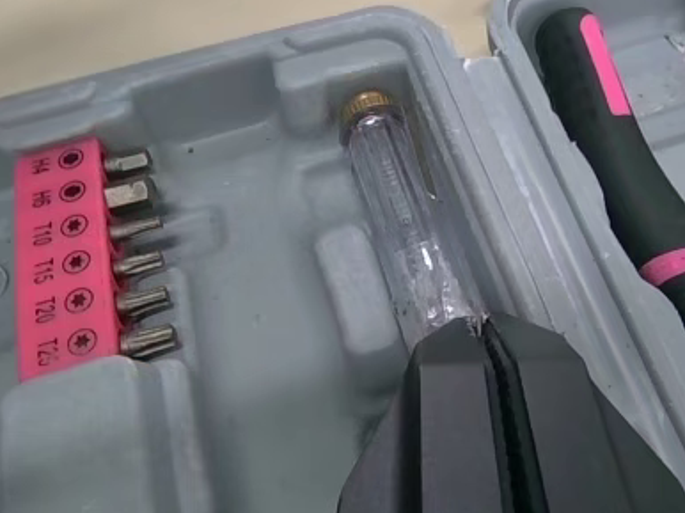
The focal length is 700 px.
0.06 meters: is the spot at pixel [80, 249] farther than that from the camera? Yes
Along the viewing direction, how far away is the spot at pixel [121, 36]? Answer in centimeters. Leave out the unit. 18.1
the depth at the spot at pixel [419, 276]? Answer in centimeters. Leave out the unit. 12.2
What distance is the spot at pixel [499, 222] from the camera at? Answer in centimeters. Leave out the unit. 11.7
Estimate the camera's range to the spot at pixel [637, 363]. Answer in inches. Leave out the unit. 4.0
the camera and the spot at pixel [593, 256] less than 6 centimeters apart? No
